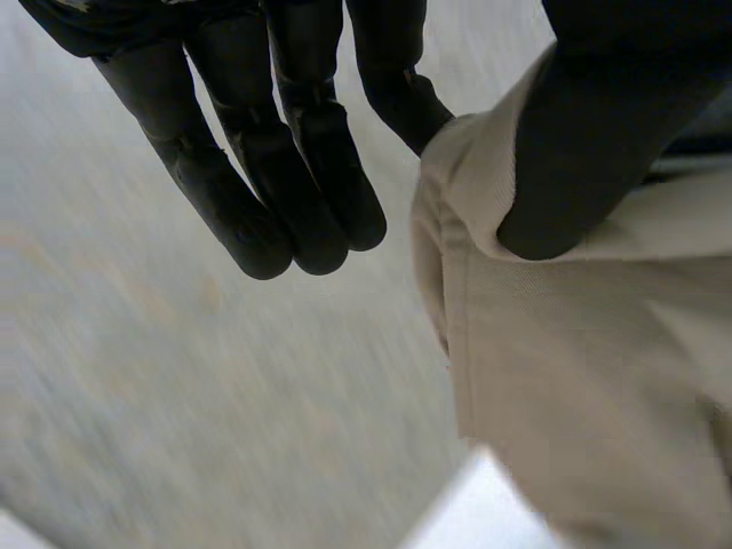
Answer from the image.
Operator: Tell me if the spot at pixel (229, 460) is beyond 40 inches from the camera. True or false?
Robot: false
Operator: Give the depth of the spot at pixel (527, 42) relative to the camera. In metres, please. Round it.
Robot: 0.65 metres
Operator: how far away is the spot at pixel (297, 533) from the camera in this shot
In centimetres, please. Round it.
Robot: 56 centimetres
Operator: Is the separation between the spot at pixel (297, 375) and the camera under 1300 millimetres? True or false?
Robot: true
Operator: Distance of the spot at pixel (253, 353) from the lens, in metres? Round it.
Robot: 0.56 metres
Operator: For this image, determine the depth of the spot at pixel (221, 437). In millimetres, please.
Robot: 548 millimetres
